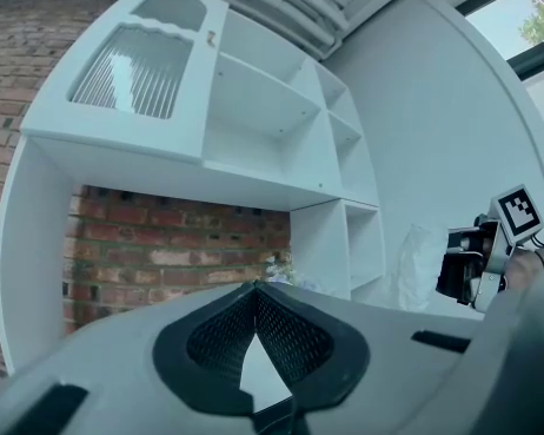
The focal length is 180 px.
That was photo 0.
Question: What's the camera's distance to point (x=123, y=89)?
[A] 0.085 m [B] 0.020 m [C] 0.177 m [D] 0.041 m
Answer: C

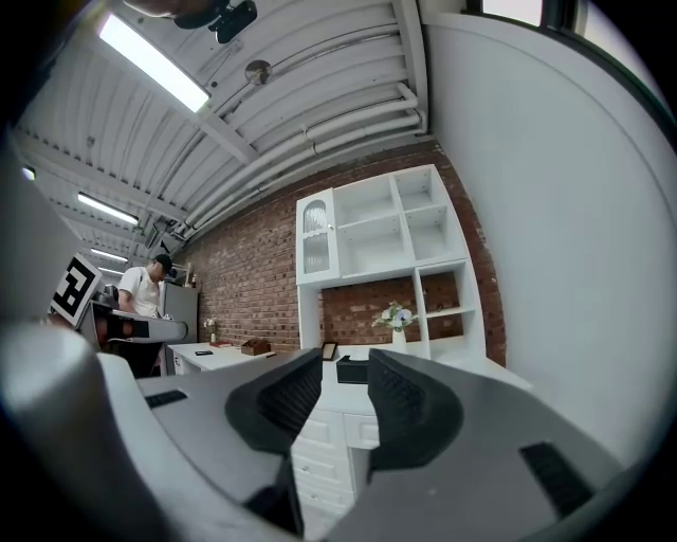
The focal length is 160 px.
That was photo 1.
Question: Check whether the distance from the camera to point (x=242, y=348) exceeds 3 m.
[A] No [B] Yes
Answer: A

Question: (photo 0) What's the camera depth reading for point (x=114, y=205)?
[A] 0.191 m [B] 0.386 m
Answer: B

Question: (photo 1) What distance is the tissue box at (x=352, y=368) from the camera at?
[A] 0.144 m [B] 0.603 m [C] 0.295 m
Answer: B

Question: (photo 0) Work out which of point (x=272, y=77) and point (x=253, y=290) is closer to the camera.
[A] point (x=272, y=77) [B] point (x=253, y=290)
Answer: B

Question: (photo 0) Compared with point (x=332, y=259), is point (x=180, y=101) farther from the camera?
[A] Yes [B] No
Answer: B

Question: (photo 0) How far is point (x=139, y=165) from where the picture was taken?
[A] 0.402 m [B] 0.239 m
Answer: B

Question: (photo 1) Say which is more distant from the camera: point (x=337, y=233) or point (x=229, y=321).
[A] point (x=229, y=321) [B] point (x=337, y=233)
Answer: A

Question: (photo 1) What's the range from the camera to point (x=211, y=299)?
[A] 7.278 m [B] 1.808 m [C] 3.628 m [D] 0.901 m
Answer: B

